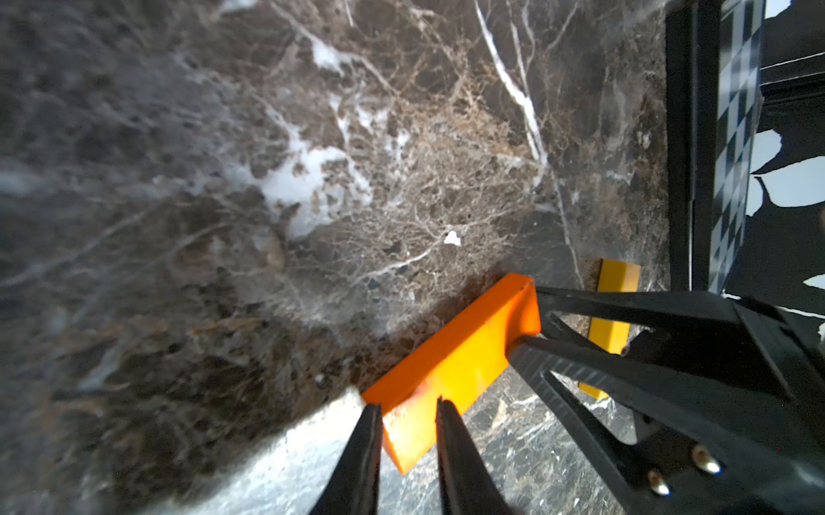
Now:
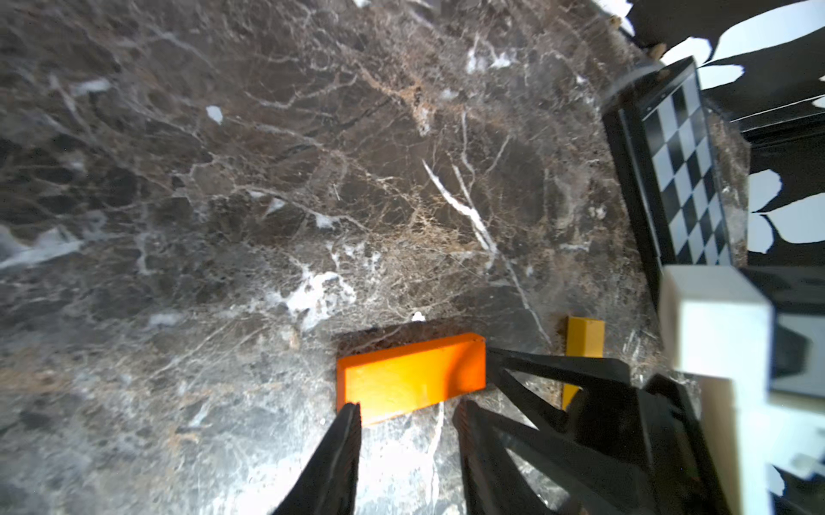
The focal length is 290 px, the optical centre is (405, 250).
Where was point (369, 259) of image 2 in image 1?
[393, 140]
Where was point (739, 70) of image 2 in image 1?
[787, 2]
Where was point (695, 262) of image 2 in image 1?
[723, 210]
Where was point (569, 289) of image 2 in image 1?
[608, 227]
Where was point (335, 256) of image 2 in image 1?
[344, 124]
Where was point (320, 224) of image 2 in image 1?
[320, 60]
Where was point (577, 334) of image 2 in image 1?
[613, 277]
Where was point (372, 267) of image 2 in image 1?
[397, 153]
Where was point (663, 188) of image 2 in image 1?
[719, 115]
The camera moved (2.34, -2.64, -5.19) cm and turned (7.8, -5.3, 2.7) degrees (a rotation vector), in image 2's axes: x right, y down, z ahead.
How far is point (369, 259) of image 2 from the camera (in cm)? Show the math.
Match in image 1: (393, 140)
Lens distortion: small
Without the rotation = (393, 140) rotated by (-7.8, 5.3, -2.7) degrees = (416, 183)
Parallax in y = 183 - 259 = -76 px
Pixels from centre = 183 - 250 = -67 px
Depth = (focal length * move down - pixels from centre * move ahead) / parallax = (290 * (-2.64) - (-67) * (-5.19)) / (-76) = (-765.6 - 347.73) / (-76) = -1113.33 / (-76) = 14.6 cm
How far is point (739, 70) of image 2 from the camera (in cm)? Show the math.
Match in image 1: (787, 2)
Lens distortion: small, but non-square pixels can throw off triangulation
Depth by eye ~ 38.2 cm
